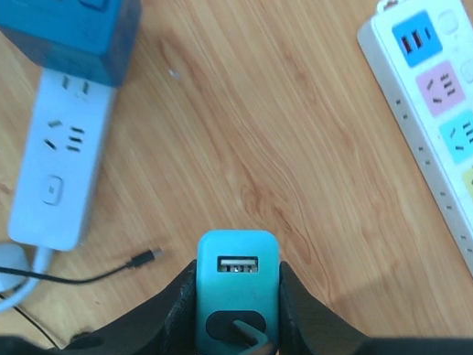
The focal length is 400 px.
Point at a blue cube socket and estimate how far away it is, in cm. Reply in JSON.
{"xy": [414, 32], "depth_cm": 29.7}
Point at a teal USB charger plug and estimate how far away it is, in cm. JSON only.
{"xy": [236, 265], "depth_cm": 12.0}
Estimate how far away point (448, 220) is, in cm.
33.5
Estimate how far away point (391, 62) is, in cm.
29.6
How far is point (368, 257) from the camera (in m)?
0.332
